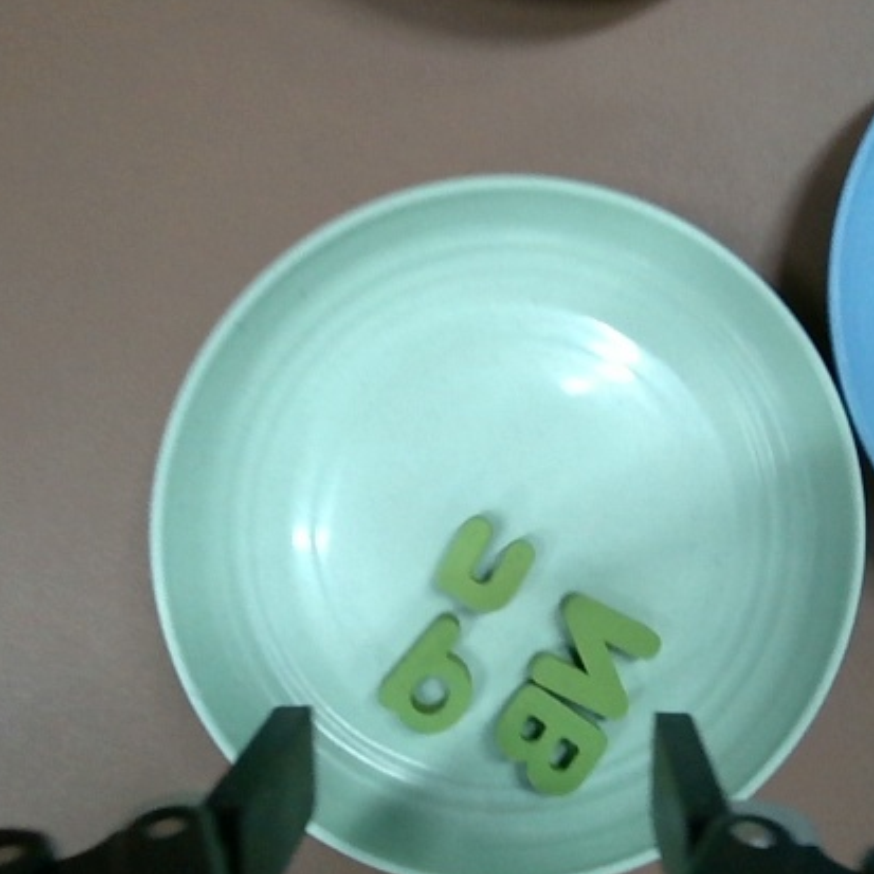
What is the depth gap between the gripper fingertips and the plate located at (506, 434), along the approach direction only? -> About 86 mm
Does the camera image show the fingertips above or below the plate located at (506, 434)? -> Below
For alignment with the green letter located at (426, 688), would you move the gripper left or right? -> Left
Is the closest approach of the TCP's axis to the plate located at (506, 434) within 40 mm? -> No
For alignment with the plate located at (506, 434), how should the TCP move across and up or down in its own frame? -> Right: 2 mm and up: 62 mm
